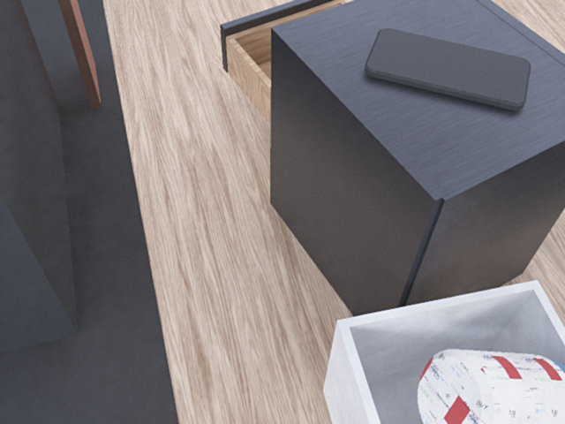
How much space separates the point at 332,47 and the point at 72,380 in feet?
3.468

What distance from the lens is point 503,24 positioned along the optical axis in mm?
624

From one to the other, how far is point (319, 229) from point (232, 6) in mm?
594

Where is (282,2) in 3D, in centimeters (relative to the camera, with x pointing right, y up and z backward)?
(0.1, 40.0, -113.9)

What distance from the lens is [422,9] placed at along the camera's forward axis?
63.8cm

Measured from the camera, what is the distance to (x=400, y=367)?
649 mm

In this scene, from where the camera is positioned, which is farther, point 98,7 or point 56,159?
point 98,7

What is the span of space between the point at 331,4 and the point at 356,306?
429mm

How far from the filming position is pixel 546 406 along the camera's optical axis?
0.468 meters

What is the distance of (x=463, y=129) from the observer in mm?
527

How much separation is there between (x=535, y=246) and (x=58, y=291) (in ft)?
3.218

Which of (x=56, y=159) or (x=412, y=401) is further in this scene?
(x=56, y=159)

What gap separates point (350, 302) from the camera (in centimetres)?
72.3

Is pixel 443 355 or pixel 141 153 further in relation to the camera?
pixel 141 153

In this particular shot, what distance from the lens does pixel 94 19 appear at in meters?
2.159

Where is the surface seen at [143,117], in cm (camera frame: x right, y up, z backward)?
(-21.9, 14.8, -93.9)

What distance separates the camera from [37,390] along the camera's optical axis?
1.322 meters
